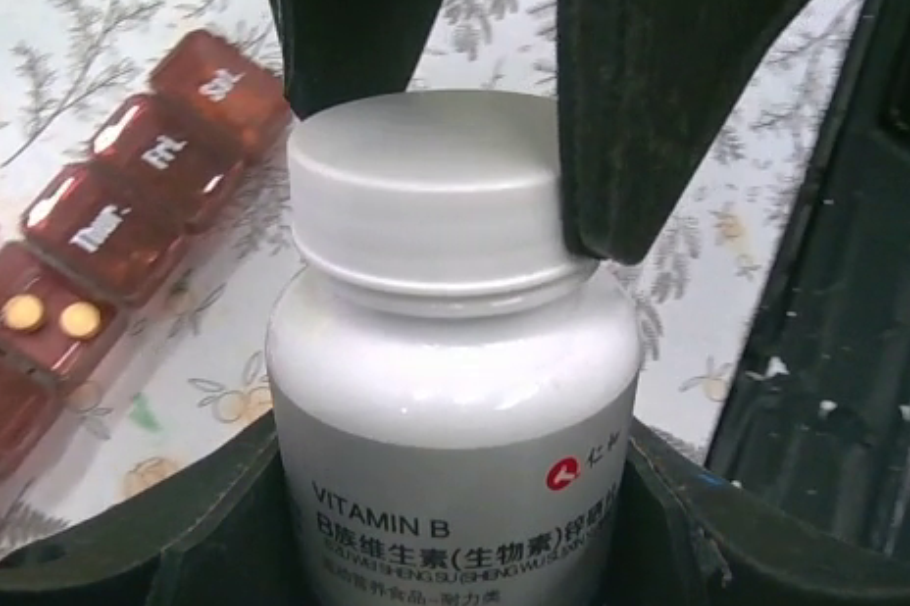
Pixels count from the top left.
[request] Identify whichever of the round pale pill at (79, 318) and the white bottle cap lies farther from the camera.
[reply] The round pale pill.
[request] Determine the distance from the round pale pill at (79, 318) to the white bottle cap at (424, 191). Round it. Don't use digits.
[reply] Seven inches.
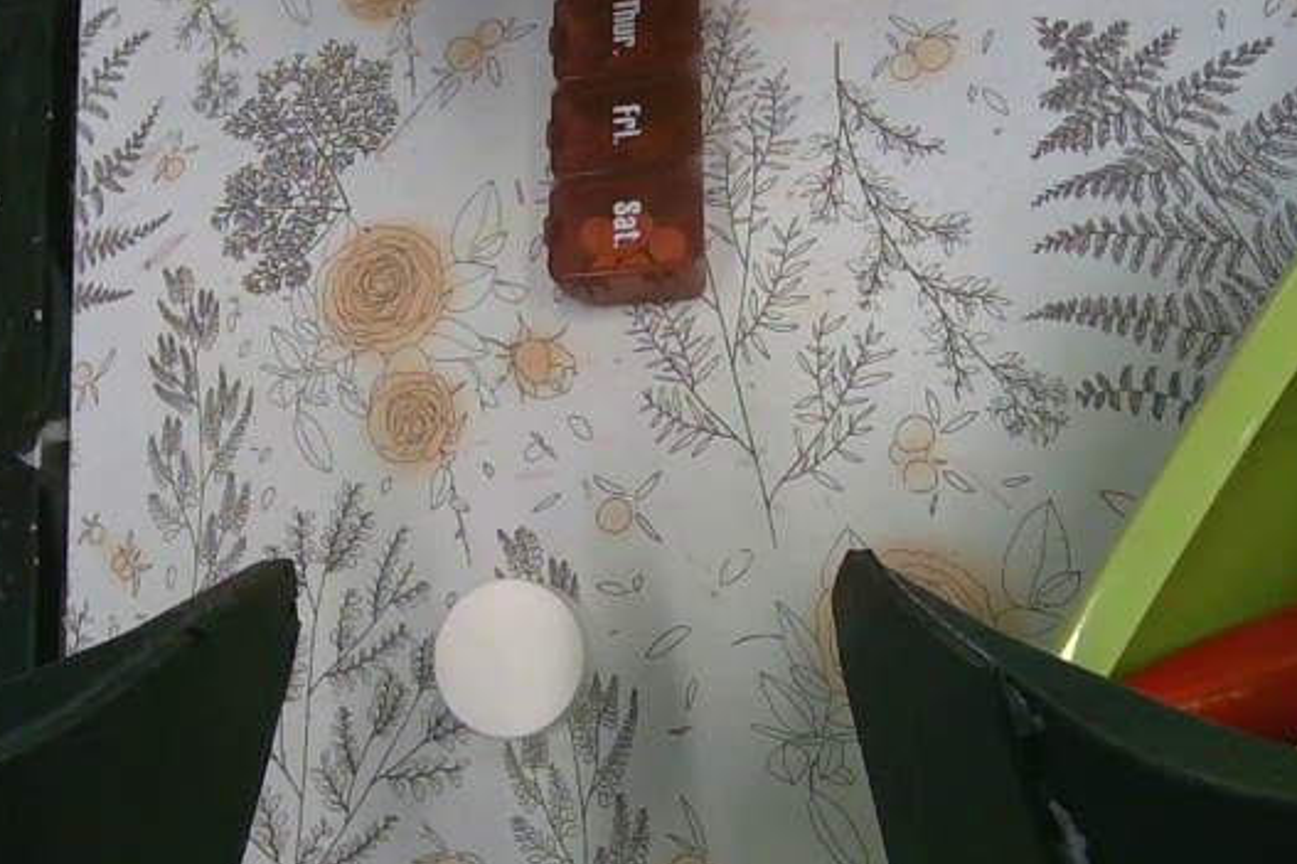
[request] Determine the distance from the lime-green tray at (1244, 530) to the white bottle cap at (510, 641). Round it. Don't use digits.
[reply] Seven inches.
